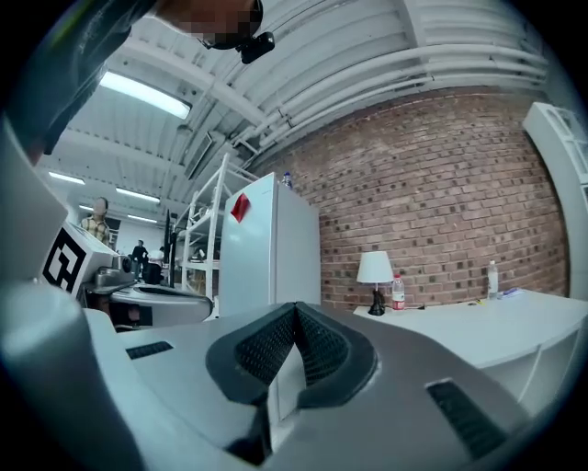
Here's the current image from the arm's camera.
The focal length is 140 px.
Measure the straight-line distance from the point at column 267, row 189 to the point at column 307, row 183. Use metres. 0.73
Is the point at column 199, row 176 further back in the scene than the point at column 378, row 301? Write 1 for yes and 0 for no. 1
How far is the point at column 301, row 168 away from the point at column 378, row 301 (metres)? 1.36
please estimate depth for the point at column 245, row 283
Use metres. 0.67
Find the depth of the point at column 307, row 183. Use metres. 1.32
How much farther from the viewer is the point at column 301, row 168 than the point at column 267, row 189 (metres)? 0.71
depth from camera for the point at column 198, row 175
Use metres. 2.15
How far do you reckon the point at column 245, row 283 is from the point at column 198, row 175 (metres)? 2.52
